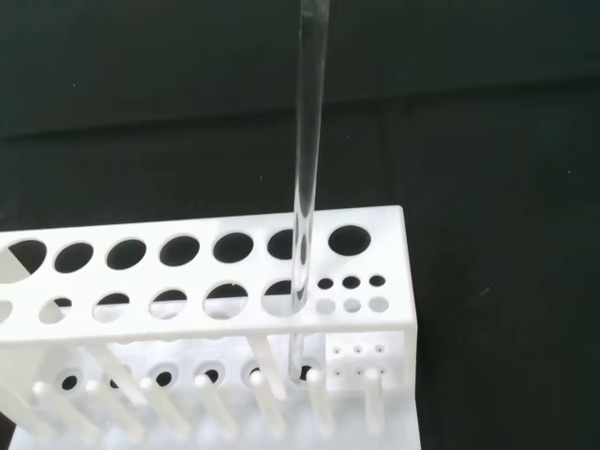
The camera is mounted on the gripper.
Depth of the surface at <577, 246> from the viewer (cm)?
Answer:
37.7cm
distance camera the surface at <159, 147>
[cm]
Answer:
49.0cm
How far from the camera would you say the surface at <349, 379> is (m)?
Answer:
0.317m
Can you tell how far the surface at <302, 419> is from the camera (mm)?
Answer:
317mm
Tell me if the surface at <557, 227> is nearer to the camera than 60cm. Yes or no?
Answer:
yes
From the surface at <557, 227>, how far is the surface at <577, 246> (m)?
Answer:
0.019m
